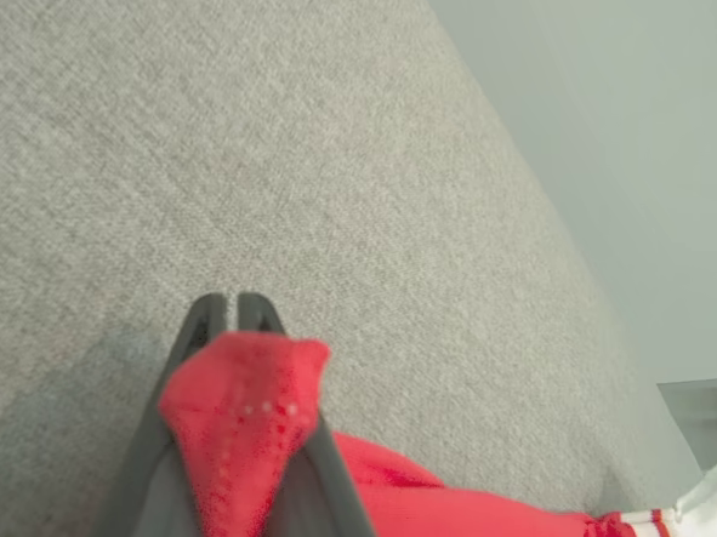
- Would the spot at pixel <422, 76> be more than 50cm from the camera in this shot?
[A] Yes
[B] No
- B
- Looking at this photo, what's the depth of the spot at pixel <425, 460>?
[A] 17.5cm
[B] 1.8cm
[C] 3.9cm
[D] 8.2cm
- A
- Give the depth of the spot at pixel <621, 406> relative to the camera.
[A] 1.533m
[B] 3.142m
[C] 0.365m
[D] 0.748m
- C
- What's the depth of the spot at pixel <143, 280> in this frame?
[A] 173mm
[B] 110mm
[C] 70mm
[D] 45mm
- B
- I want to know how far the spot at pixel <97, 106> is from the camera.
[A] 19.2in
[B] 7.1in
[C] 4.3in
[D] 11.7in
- C
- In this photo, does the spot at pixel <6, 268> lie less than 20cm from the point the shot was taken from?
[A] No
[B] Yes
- B
